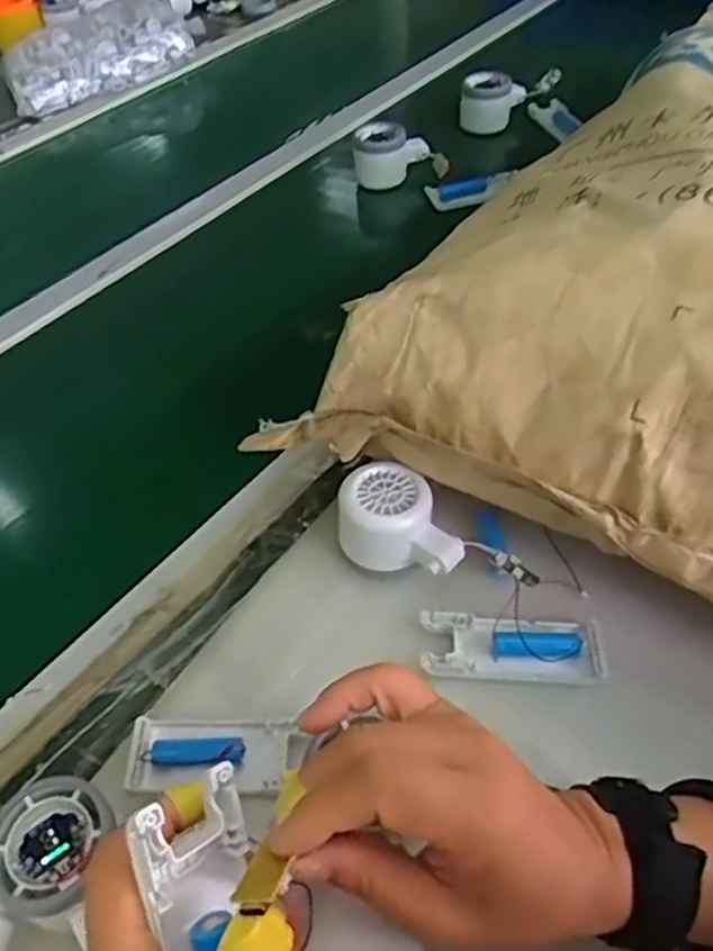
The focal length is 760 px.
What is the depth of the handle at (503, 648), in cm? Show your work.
Edge pixels: (420, 654), (605, 666)
True size ≈ 10.7 cm
Size in the image = sqrt((605 - 420)^2 + (666 - 654)^2) = 185 px
Depth = focal length * true size / size in the image = 760 * 10.7 / 185 = 44.0 cm
